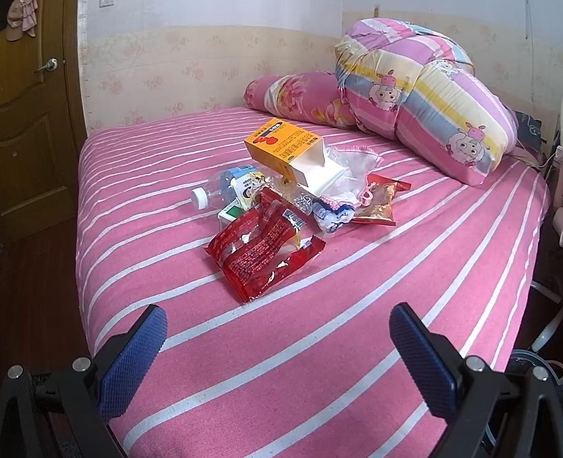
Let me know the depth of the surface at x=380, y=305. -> 27.5 cm.
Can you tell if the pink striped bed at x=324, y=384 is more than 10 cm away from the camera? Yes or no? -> Yes.
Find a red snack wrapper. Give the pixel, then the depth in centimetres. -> x=264, y=251, 28.6 cm
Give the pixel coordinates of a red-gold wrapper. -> x=380, y=203
